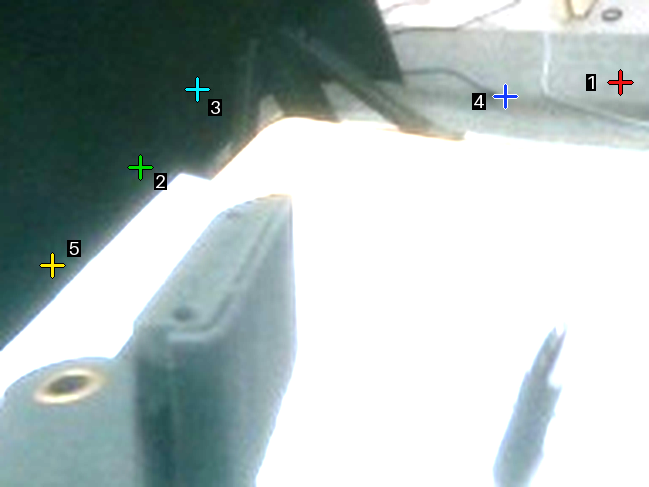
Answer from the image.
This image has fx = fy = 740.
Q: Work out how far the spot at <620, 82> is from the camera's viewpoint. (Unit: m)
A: 1.54 metres
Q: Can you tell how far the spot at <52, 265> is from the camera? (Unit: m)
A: 1.34 metres
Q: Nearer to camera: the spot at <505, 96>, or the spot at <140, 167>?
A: the spot at <140, 167>
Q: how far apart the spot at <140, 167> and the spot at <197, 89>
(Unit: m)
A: 0.19 metres
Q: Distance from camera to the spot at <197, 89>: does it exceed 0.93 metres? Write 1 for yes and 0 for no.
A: 1
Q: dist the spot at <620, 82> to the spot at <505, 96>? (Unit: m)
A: 0.28 metres
